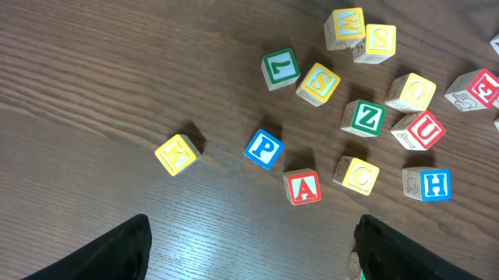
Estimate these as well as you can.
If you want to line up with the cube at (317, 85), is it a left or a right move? Hmm, right.
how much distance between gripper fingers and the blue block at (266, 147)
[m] Close to 0.153 m.
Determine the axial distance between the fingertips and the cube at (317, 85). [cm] I'd say 17.6 cm.
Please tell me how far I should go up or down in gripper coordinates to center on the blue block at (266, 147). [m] You'd move 0.042 m down.
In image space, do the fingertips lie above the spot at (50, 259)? Yes.
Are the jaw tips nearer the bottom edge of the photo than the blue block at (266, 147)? Yes.
